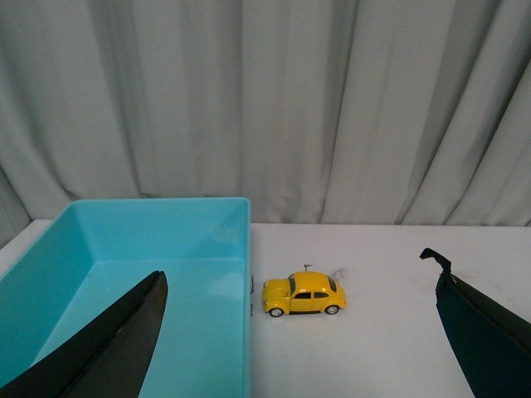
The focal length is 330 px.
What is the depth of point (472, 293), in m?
0.09
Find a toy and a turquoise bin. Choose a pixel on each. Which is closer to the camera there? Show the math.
Toy: at (309, 290), depth ≈ 39.5 cm
Turquoise bin: at (102, 245), depth ≈ 47.6 cm
Comparison: 39.5 < 47.6
Closer to the camera: toy
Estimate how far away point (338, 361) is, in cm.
36.0
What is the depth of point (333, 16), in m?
0.40
